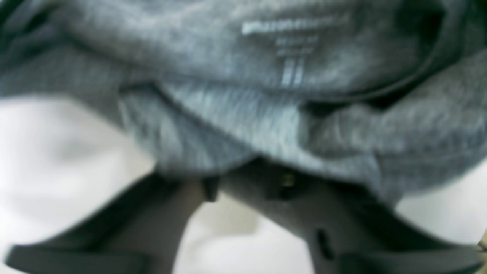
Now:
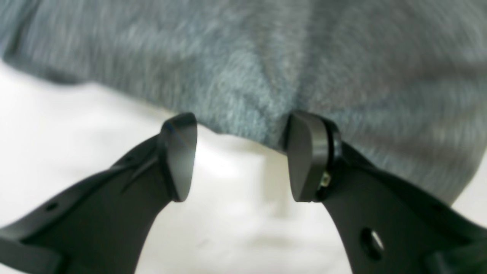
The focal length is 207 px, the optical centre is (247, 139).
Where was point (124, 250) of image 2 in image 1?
on the gripper
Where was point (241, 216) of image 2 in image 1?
out of view
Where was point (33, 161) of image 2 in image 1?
out of view
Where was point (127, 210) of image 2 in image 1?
on the gripper
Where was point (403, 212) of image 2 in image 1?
on the gripper
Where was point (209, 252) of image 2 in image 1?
out of view
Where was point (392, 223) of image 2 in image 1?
on the gripper
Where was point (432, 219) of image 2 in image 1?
on the gripper
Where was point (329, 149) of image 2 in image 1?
moved
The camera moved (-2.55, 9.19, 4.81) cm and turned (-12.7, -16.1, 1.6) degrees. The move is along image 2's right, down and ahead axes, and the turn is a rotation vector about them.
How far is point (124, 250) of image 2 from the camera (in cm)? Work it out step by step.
Match in image 1: it moves with the camera, so can't triangulate
Depth ~ 7.0 cm
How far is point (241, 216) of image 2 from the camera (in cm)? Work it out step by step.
Match in image 1: out of view, so can't triangulate
Depth ~ 14.9 cm
